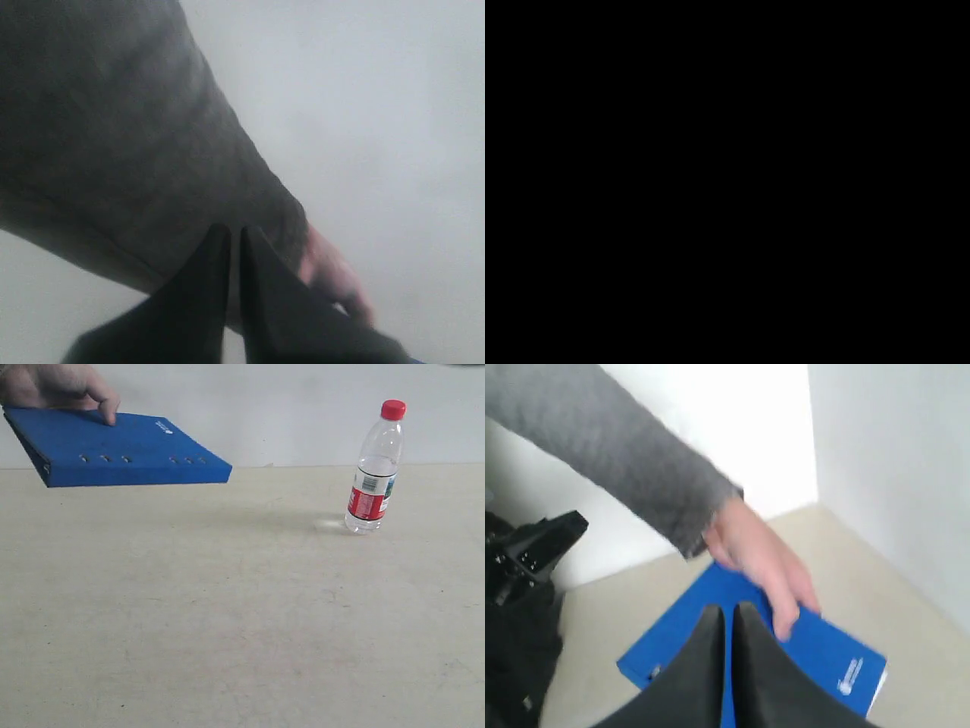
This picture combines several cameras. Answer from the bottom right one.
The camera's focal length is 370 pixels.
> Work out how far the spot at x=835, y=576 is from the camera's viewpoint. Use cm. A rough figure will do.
81
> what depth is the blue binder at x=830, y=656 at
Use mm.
314
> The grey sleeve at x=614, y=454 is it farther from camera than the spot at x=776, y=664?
yes
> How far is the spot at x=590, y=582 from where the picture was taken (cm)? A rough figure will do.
98
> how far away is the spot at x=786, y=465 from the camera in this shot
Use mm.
955
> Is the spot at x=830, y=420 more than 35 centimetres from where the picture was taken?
yes
